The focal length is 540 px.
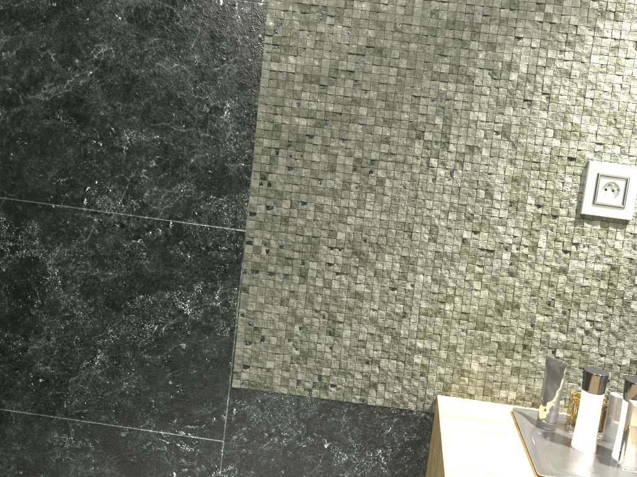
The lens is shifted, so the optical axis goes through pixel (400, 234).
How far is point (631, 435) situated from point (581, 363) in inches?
456

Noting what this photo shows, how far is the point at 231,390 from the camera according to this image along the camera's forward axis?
54.6 inches

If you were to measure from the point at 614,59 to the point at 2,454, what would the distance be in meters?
1.84

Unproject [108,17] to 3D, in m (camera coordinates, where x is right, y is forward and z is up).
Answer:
(-0.70, 1.32, 0.53)

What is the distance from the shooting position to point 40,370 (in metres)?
1.40

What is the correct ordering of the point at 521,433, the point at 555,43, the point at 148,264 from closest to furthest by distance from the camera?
the point at 521,433 → the point at 555,43 → the point at 148,264

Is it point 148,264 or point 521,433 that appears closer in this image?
point 521,433

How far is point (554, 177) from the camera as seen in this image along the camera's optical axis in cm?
131

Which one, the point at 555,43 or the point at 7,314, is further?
the point at 7,314

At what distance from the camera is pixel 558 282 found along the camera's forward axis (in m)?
1.33

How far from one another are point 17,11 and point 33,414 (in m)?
1.02

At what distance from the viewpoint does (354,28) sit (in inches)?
51.1

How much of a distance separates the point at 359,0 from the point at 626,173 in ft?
2.48

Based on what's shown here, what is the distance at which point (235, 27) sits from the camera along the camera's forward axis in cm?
131

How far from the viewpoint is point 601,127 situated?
4.25ft

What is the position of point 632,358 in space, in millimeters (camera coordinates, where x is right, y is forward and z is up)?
(575, 1342, -306)

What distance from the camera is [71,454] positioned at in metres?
1.42

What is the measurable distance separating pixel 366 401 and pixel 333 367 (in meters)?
0.12

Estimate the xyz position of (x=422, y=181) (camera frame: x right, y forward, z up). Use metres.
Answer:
(0.05, 1.32, 0.13)

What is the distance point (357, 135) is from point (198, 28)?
0.46 metres

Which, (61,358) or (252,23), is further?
(61,358)

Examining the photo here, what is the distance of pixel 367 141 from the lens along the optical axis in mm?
1320

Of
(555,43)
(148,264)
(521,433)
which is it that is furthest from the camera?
(148,264)
